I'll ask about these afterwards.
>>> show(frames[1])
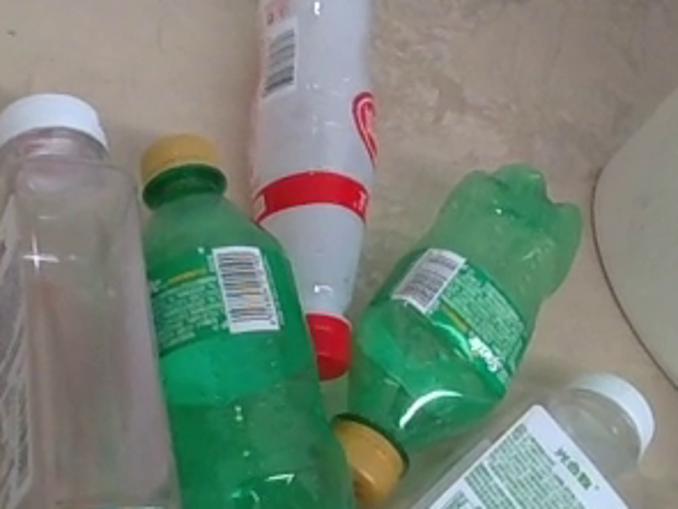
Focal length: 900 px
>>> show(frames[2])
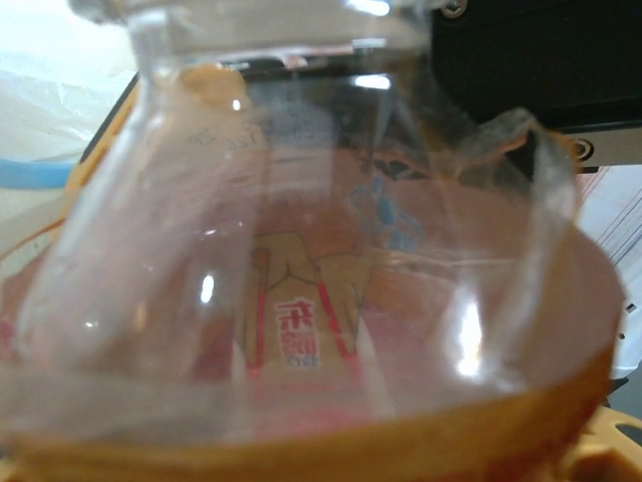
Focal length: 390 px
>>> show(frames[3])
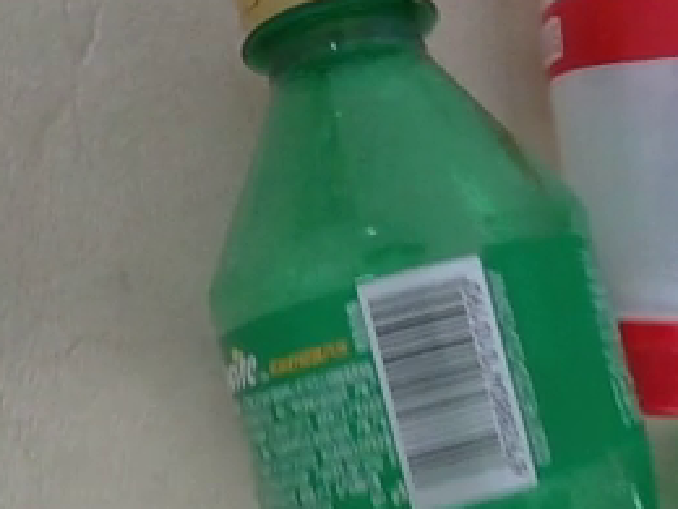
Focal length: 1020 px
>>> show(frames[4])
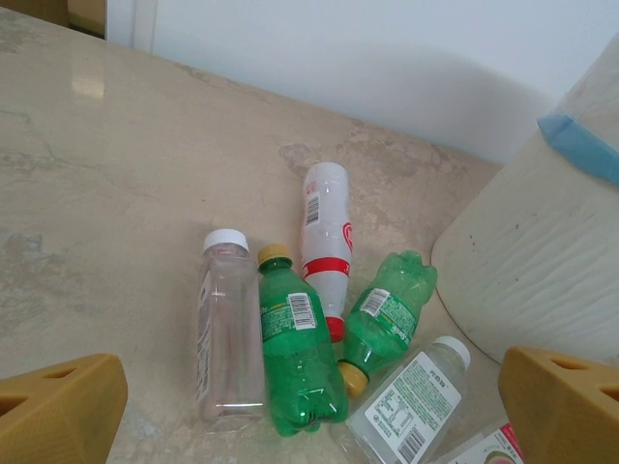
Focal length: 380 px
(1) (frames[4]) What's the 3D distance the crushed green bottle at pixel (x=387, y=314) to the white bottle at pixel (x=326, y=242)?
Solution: 9.3 centimeters.
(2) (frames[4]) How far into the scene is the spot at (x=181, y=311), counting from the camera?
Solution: 32.8 centimeters.
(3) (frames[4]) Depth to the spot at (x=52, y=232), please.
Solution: 32.6 centimeters.
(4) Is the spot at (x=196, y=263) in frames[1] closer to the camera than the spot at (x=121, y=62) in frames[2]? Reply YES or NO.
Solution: NO.
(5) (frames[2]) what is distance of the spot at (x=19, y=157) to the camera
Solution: 24.0 centimeters.
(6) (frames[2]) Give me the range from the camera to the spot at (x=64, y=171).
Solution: 24.9 centimeters.
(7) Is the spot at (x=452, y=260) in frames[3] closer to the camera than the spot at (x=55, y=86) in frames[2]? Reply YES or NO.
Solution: YES.
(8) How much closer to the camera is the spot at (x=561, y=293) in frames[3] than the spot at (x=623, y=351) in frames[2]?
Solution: 22.7 centimeters.
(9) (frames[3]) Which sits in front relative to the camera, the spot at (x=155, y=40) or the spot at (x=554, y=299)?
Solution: The spot at (x=554, y=299).
